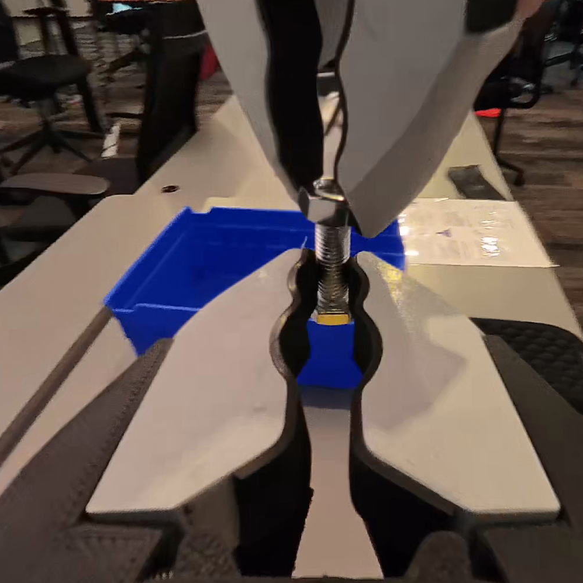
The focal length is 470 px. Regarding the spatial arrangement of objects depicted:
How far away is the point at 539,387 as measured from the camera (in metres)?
0.079

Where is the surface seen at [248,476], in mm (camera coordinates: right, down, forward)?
(-6, 27, 69)

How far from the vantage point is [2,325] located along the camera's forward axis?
0.622m

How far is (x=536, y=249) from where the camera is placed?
26.87 inches

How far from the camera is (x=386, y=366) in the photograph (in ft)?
0.283

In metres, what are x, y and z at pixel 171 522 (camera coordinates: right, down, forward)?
(-0.015, 0.031, 0.065)

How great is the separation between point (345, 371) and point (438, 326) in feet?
1.255

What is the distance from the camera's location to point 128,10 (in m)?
4.418

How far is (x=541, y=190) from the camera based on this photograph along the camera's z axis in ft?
7.821

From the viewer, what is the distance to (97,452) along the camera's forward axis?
2.97 inches

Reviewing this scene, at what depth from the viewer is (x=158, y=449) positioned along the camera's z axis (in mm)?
75

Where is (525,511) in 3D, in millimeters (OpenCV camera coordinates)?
(32, 30, 61)

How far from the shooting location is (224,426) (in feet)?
0.255
